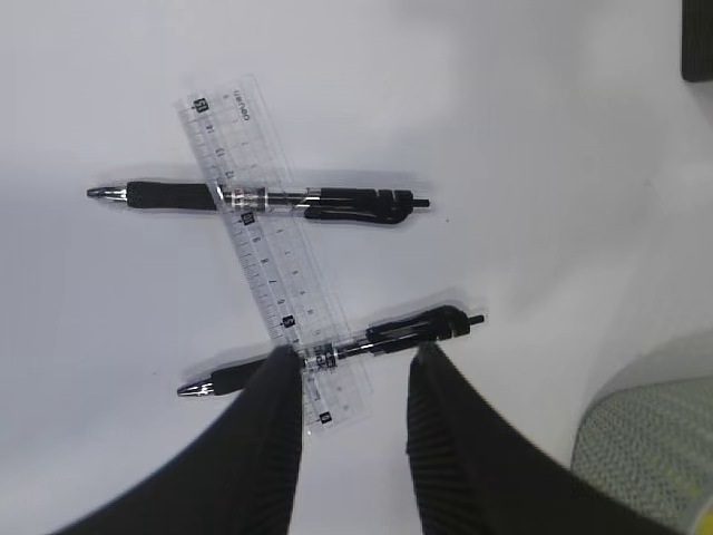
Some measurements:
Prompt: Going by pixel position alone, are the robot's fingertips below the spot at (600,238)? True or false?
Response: true

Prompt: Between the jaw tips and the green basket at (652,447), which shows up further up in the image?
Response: the jaw tips

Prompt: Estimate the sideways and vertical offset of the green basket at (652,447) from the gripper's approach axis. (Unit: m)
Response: 0.129 metres to the right / 0.103 metres down

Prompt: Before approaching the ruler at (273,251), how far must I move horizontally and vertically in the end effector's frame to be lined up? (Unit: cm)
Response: 3.4 centimetres to the left / 3.1 centimetres down

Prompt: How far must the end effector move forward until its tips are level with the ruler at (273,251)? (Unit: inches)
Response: 5.0 inches

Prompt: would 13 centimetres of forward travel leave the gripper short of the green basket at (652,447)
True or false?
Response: false

